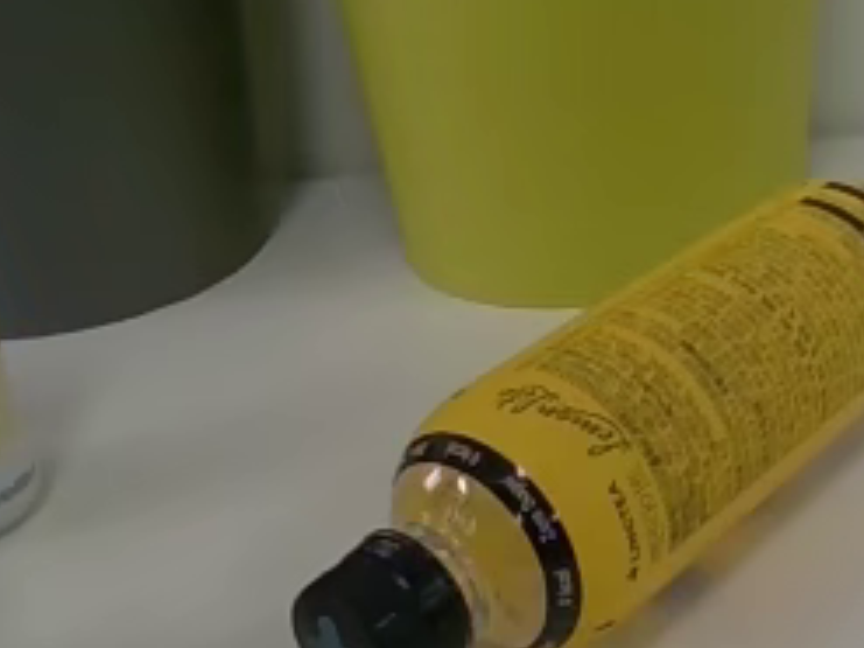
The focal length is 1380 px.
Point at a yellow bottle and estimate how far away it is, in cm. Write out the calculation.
Location: (575, 481)
Edge pixels: (536, 348), (698, 550)
Size in the image = √((698 − 536)² + (550 − 348)²) = 259 px
Actual size ≈ 5.8 cm
Depth = focal length × actual size ÷ size in the image = 1380 × 5.8 ÷ 259 = 30.9 cm
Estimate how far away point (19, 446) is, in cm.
39.7
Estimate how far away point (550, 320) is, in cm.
48.2
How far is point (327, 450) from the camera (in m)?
0.42
